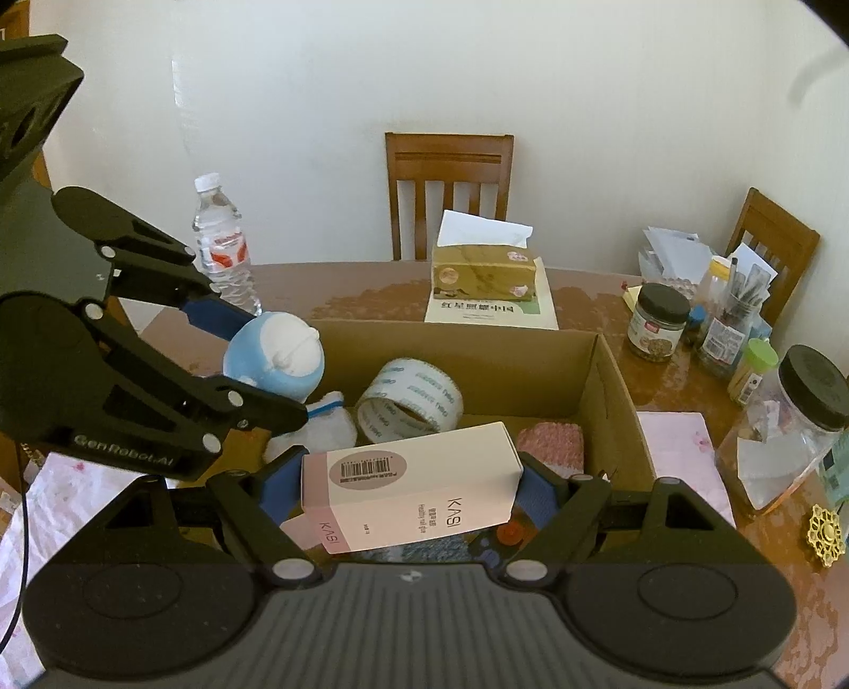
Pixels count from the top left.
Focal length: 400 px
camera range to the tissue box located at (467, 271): 47.9cm
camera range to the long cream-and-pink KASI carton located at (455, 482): 12.1cm
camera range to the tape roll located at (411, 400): 29.5cm
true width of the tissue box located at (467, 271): 7.1cm
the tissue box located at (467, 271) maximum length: 12.9cm
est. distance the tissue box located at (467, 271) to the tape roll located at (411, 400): 24.2cm
